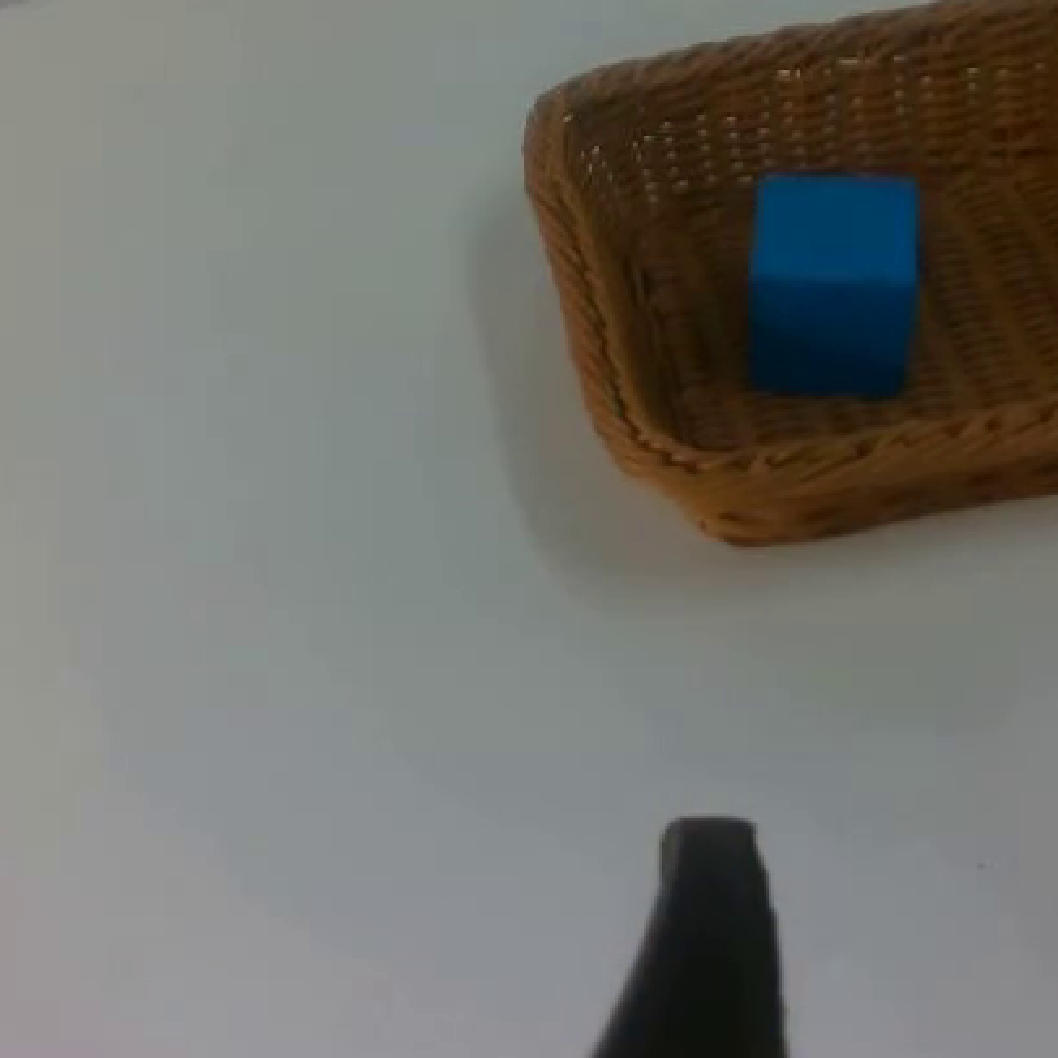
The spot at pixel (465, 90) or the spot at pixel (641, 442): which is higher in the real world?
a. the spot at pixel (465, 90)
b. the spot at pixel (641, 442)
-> b.
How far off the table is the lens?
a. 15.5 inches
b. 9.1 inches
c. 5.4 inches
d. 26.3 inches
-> a.
